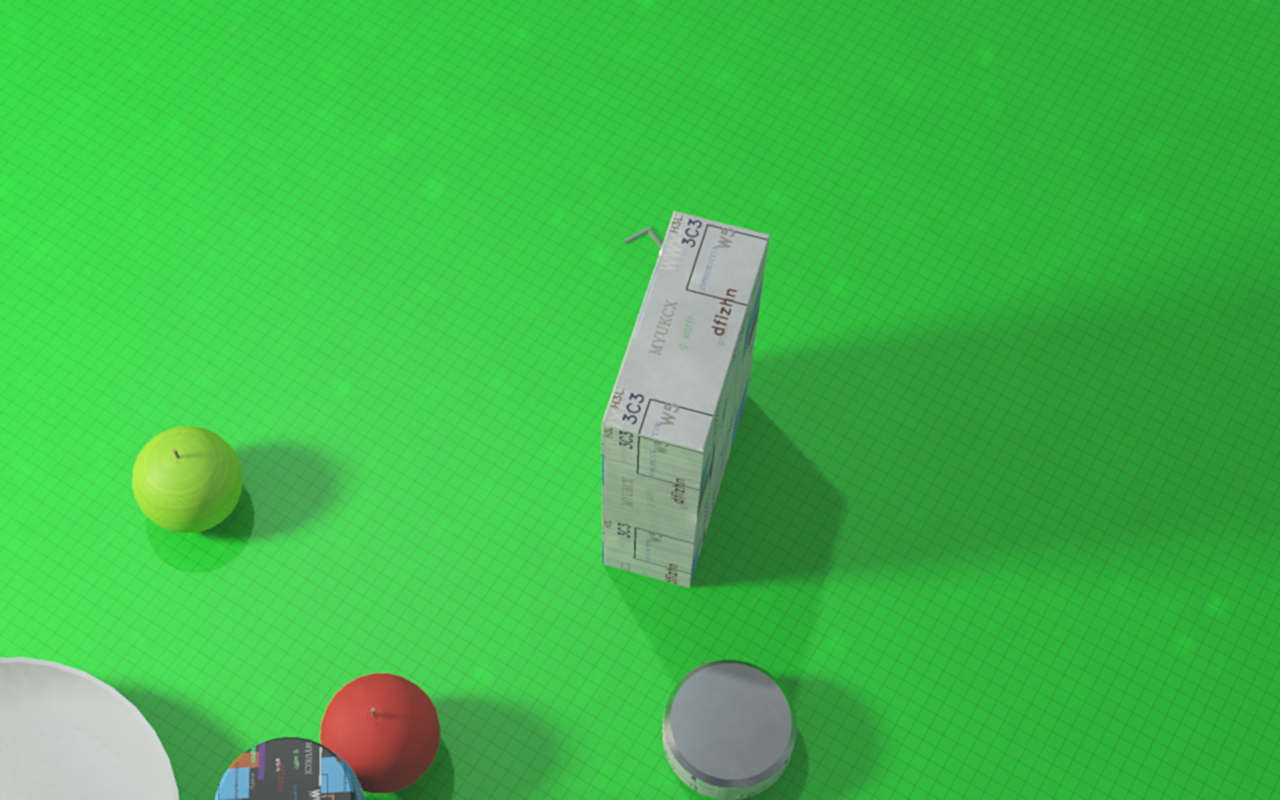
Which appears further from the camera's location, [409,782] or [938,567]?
[938,567]

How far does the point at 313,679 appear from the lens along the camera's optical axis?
1.221 meters

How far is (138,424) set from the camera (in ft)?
4.293

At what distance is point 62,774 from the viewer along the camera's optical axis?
3.883 feet

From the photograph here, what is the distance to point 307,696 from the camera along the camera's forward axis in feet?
3.987

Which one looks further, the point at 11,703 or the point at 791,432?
the point at 791,432

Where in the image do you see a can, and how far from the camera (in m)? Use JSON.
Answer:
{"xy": [729, 729], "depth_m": 1.173}

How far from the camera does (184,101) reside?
1444 millimetres

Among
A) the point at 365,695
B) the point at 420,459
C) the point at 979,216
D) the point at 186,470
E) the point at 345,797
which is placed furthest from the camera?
the point at 979,216

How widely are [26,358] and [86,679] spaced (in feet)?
0.909

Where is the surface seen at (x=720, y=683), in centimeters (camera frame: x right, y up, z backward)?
(5.2, -18.2, -118.7)

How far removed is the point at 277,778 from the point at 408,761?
0.104 meters

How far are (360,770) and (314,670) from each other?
109 millimetres

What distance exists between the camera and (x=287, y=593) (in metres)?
1.249

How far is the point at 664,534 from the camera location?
119.2cm

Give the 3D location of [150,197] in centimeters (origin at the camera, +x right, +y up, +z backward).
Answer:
(-37.0, 15.3, -140.1)

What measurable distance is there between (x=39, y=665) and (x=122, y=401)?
220 millimetres

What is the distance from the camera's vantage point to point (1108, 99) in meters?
1.460
